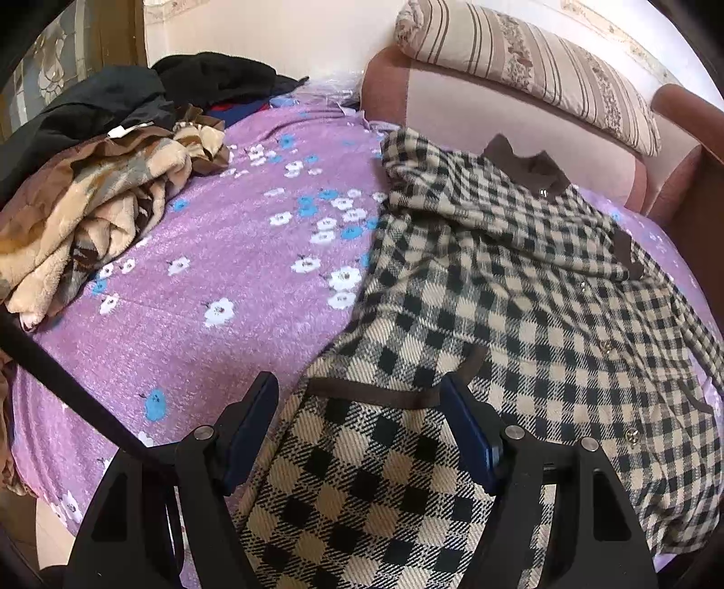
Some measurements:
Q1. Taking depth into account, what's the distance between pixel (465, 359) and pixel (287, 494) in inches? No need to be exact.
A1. 5 inches

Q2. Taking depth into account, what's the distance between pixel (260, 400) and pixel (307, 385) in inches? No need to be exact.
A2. 2 inches

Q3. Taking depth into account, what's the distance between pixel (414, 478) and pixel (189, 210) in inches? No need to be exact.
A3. 13 inches

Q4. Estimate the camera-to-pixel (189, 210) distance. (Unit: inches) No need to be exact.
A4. 11 inches

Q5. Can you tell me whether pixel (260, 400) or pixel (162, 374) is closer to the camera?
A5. pixel (260, 400)

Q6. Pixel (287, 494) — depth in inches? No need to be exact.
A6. 4 inches

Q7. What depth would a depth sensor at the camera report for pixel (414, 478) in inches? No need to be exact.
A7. 4 inches

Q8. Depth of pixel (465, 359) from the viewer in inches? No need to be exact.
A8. 6 inches

